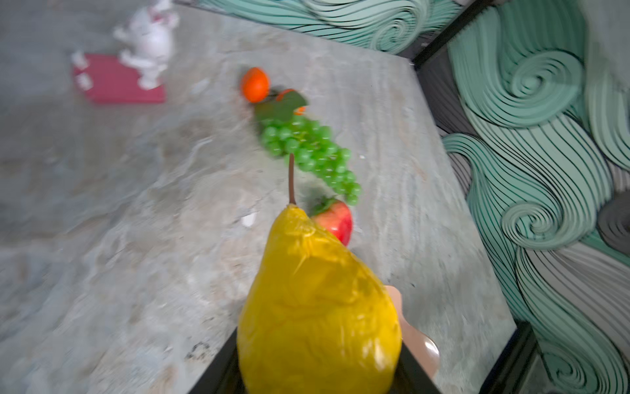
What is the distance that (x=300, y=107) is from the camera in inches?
11.46

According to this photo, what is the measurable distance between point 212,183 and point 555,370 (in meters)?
0.882

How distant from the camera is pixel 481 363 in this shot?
0.436 meters

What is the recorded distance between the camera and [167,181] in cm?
25.0

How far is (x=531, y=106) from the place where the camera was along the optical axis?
499mm

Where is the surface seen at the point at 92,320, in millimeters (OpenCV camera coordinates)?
(-191, 97, 193)

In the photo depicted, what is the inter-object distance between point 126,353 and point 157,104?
9.71 inches

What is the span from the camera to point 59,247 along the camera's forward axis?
7.68 inches

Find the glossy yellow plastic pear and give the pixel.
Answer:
[317, 307]

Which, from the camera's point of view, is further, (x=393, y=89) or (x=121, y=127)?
(x=393, y=89)

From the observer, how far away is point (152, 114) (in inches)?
10.23

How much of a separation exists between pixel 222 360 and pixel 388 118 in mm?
525

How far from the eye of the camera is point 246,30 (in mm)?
363

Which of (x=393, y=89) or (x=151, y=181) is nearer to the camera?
(x=151, y=181)

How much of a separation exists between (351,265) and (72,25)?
38.4 centimetres

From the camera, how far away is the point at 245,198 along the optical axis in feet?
0.946

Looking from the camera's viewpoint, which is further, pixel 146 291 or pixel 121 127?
pixel 121 127

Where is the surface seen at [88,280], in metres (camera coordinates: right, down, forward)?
(-0.200, 0.066, 0.199)
